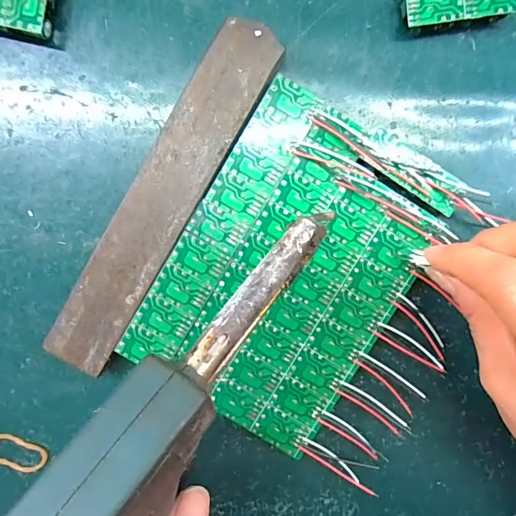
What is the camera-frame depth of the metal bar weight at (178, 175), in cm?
21.8
